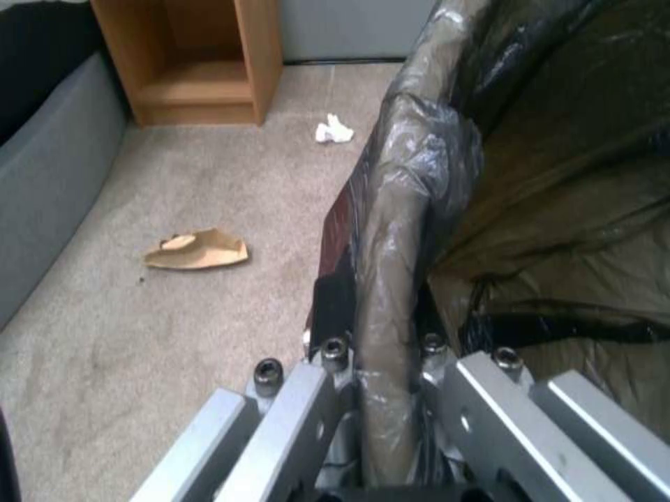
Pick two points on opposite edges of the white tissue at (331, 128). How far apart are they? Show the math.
Actual span ≈ 9.5 cm
Endpoints: (317, 128), (350, 128)
Span in the image = 350 - 317 = 33 px
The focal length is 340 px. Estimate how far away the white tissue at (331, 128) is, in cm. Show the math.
Distance = focal length × actual span / span in the image = 340 × 9.5 / 33 = 97.9 cm
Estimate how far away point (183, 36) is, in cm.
123.5
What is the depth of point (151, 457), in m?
0.542
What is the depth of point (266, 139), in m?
1.015
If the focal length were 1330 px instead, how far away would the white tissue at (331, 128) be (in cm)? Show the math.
Distance = focal length × actual span / span in the image = 1330 × 9.5 / 33 = 382.9 cm
